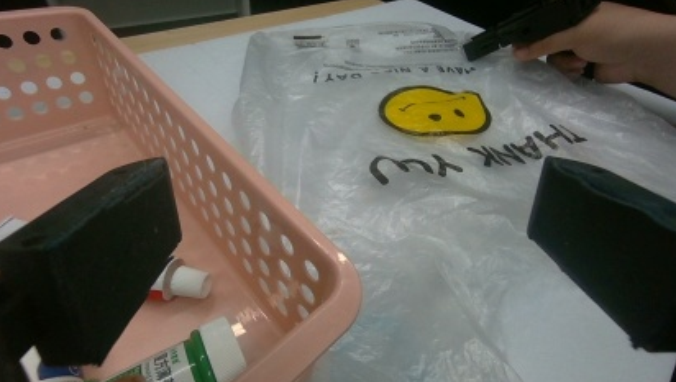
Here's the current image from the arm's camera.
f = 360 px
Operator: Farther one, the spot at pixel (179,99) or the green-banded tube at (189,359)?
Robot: the spot at pixel (179,99)
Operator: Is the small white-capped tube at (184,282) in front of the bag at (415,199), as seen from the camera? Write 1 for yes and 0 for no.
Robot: 1
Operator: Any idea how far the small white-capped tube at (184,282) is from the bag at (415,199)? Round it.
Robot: ~16 cm
